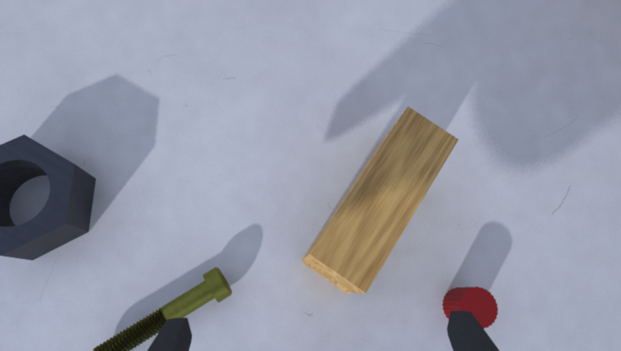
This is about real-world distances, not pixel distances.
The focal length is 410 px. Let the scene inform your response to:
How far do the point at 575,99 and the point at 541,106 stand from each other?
0.020 meters

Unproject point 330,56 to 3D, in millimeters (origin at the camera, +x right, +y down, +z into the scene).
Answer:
(10, -58, 199)

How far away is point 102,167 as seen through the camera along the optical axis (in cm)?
17.2

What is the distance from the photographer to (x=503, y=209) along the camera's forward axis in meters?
0.186

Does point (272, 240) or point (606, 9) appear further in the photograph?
point (606, 9)

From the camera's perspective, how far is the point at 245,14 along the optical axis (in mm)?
200

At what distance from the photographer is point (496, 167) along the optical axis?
0.191 m

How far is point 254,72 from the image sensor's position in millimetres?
192

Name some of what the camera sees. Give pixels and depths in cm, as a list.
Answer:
- bolt [170,311]: 15.0 cm
- cap [472,303]: 15.7 cm
- block [380,203]: 14.4 cm
- nut [59,208]: 14.6 cm

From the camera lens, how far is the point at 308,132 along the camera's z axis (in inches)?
7.34

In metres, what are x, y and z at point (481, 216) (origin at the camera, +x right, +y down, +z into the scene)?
(0.077, 0.019, 0.184)

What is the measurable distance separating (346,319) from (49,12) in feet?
0.628

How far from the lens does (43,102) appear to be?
17.8 centimetres

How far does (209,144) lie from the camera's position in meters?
0.180

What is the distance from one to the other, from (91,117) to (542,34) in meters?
0.225

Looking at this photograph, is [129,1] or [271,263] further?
[129,1]

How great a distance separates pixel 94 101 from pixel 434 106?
155 millimetres
